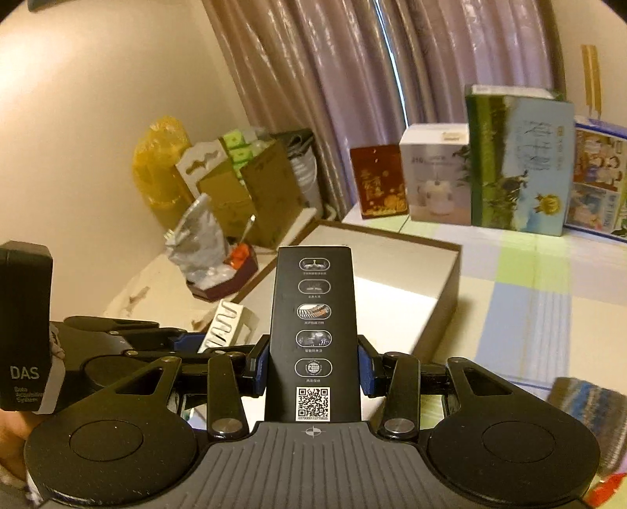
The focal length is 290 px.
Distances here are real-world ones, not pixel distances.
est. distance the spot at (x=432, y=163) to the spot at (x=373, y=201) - 16.5 cm
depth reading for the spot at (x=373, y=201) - 61.7 cm
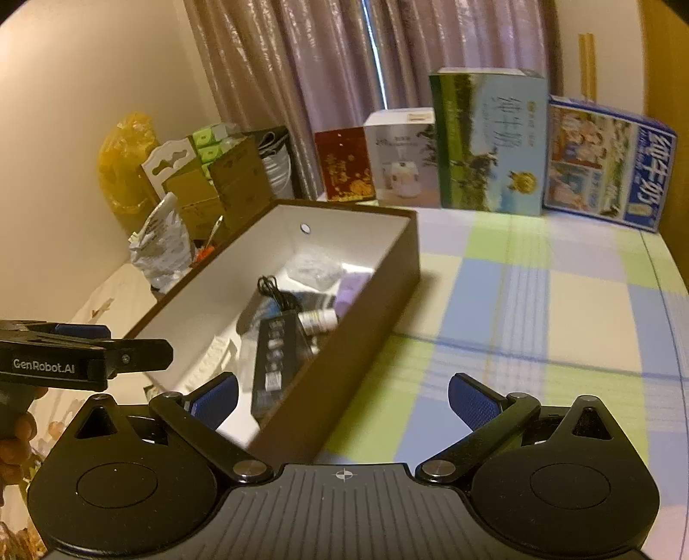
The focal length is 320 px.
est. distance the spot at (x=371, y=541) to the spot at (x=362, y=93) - 160.3 cm
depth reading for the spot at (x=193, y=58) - 132.9 cm
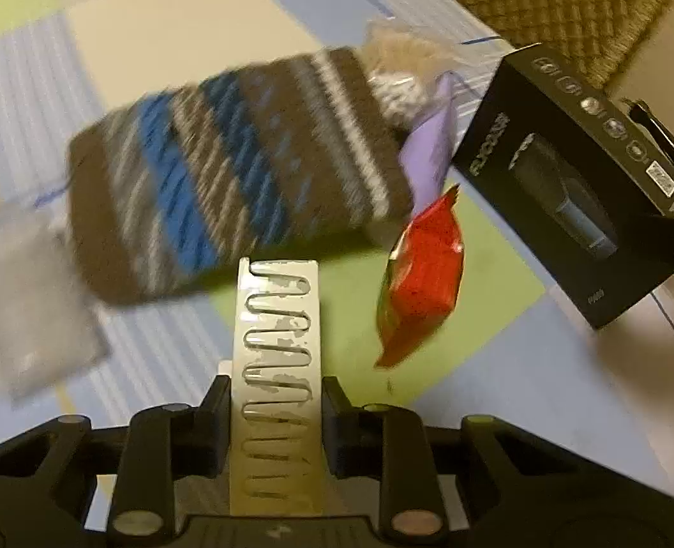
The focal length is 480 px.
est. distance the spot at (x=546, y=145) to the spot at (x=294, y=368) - 15.8 cm
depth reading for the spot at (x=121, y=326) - 18.5 cm
